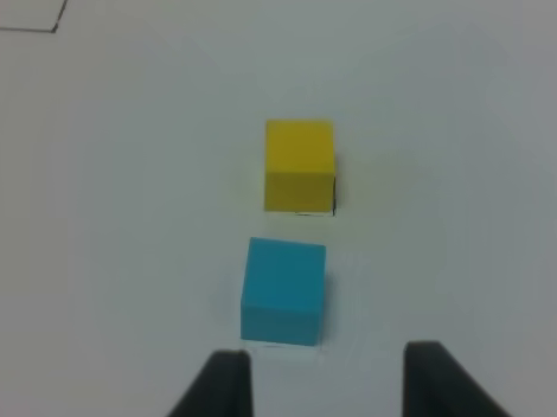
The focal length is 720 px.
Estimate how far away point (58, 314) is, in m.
0.384
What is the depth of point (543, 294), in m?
0.417
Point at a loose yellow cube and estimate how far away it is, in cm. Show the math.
Pixel: (298, 164)
Endpoints: (300, 120), (300, 212)
Span in pixels = 212 - 120 = 92 px
Real span ≈ 5.6 cm
Distance from the camera = focal length · real span / span in pixels = 720 · 5.6 / 92 = 43.8 cm
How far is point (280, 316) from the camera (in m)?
0.364
